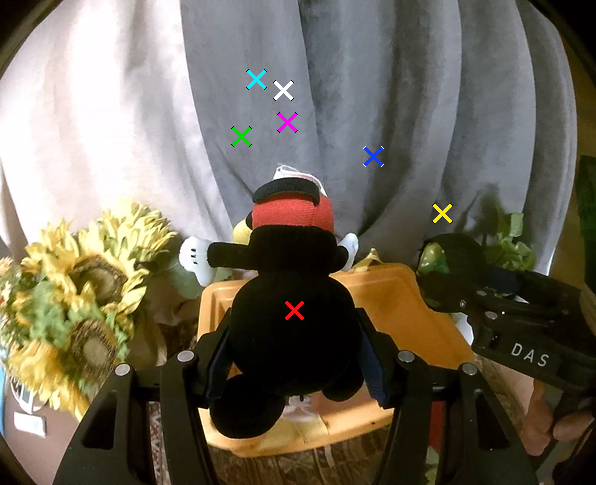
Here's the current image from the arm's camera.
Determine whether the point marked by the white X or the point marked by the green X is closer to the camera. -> point marked by the white X
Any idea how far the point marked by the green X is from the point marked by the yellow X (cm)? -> 37.0
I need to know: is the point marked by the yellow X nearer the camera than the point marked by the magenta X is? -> no
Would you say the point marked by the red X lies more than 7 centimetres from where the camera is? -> yes
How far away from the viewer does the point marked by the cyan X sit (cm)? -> 17.6
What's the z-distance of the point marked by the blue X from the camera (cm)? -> 27.7
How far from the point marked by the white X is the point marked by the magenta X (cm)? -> 3.4
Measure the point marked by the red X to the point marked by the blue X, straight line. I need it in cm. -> 26.6
